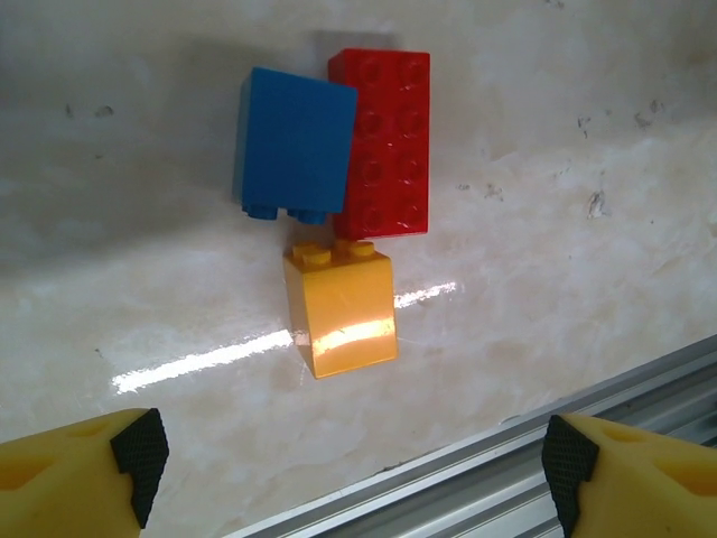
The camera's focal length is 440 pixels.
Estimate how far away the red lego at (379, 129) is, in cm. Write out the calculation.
True size ~ 6.2 cm
Edges: (379, 50), (379, 235)
Size in pixels = 235 - 50 = 185 px
Distance from the camera = focal length * true size / size in pixels = 440 * 6.2 / 185 = 14.7 cm
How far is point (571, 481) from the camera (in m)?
0.083
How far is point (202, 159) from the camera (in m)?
0.152
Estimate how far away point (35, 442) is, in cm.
7.4
